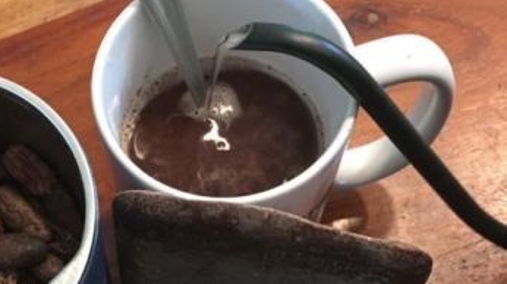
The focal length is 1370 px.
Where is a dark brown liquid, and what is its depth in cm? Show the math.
Location: (246, 136)
Edge pixels: (128, 151), (317, 129)
Span in the image = sqrt((317 - 128)**2 + (151 - 129)**2) = 190 px
Real span ~ 6.4 cm
Depth = focal length * real span / span in the image = 1370 * 6.4 / 190 = 46.1 cm
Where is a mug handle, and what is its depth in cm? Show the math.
Location: (422, 113)
Edge pixels: (365, 183), (427, 38)
Span in the image = sqrt((427 - 365)**2 + (183 - 38)**2) = 158 px
Real span ~ 4.9 cm
Depth = focal length * real span / span in the image = 1370 * 4.9 / 158 = 42.5 cm
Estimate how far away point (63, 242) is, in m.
0.433
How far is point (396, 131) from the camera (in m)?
0.433
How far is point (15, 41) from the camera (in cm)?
53.0
